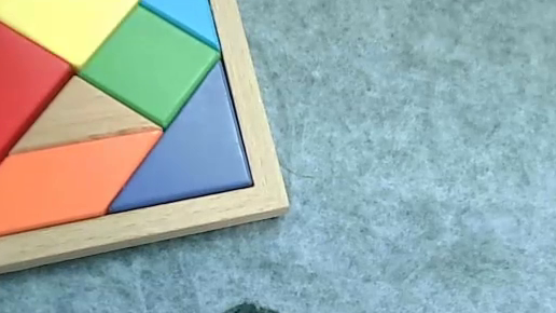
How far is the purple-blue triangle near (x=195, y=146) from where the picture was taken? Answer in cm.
16.8
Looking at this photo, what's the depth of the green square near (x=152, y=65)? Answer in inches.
6.8
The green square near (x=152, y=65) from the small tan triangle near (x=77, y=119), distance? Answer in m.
0.032
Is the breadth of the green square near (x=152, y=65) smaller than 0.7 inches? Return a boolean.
False
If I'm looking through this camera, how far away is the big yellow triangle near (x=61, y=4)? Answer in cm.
17.7
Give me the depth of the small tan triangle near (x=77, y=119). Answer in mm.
164
